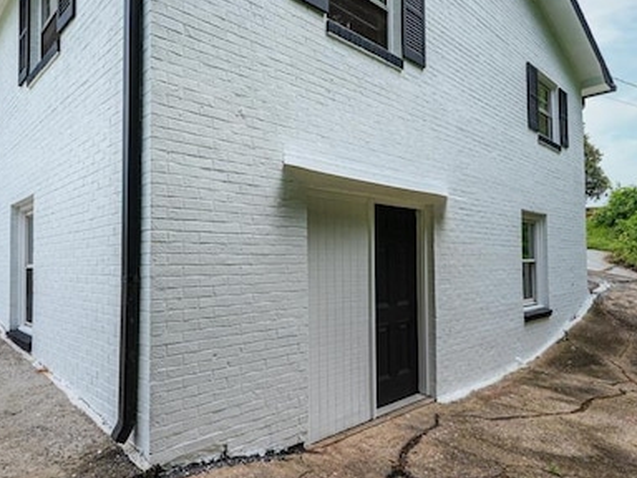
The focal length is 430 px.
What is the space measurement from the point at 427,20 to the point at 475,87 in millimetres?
1202

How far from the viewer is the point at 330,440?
12.0 ft

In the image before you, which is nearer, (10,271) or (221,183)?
(221,183)

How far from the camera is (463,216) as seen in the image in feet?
17.5

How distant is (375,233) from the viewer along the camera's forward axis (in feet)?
14.5

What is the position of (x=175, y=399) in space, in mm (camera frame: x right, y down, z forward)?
(-896, 994, 2571)

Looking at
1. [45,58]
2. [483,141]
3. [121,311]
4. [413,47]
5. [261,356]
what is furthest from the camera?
[483,141]

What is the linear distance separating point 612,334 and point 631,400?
119 inches

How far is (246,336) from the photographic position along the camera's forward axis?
2962mm

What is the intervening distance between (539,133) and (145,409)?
7.37 m

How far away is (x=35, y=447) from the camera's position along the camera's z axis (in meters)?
2.52

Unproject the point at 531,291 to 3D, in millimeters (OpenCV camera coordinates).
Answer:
(3489, 879, 7254)

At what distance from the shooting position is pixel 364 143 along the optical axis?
4.00 meters

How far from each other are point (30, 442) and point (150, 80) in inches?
94.2

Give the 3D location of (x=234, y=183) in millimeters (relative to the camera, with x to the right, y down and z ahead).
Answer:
(-592, -380, 2942)

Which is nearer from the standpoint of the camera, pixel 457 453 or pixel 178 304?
pixel 178 304

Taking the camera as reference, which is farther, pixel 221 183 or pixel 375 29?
pixel 375 29

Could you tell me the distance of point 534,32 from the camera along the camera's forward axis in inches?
295

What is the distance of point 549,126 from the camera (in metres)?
8.16

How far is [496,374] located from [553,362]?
135cm

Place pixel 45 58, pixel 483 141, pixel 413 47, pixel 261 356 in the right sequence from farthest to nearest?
pixel 483 141 > pixel 413 47 > pixel 45 58 > pixel 261 356

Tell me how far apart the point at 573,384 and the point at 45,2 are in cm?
769
